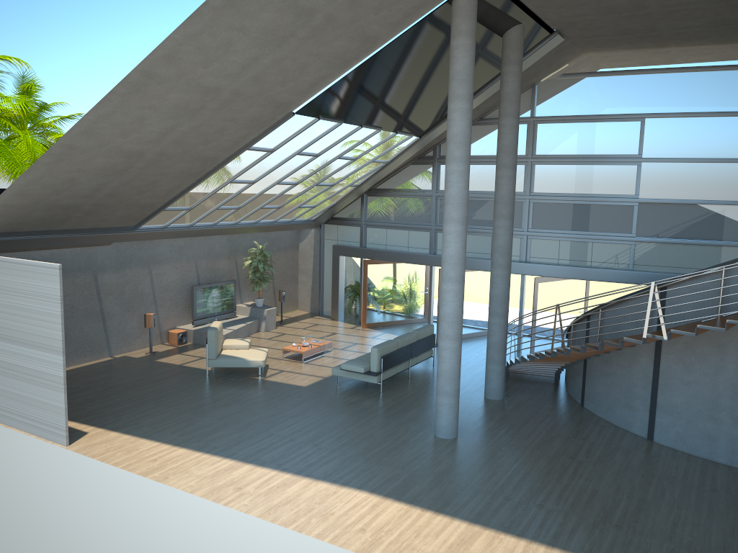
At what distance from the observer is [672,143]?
13995mm

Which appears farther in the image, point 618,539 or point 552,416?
point 552,416

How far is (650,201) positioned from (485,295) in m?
5.03

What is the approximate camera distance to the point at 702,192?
13.9 m

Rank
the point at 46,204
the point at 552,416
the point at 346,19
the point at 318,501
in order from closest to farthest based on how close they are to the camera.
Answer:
the point at 318,501
the point at 346,19
the point at 46,204
the point at 552,416

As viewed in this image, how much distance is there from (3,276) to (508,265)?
28.0 feet

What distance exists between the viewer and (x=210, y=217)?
14.8 meters

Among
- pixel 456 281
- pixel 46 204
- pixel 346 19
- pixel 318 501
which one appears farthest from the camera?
pixel 46 204

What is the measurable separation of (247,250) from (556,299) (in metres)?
8.61

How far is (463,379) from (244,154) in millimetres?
6442

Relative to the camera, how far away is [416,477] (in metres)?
8.89

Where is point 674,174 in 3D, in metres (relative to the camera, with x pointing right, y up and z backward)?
(6.71, 2.24, -14.05)

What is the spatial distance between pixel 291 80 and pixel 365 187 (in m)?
7.64

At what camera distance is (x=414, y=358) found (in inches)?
544

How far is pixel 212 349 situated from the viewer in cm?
1314

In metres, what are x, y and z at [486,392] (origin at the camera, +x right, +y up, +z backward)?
(2.27, -2.24, -12.38)

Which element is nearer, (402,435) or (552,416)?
(402,435)

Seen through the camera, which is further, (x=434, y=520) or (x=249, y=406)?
(x=249, y=406)

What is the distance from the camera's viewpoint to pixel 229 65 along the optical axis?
347 inches

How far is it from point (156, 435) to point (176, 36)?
6.03 m

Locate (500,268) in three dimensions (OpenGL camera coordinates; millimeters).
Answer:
(2458, 141, -11944)

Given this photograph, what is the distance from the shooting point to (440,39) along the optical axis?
34.8 ft

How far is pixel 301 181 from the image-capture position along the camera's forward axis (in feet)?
48.7
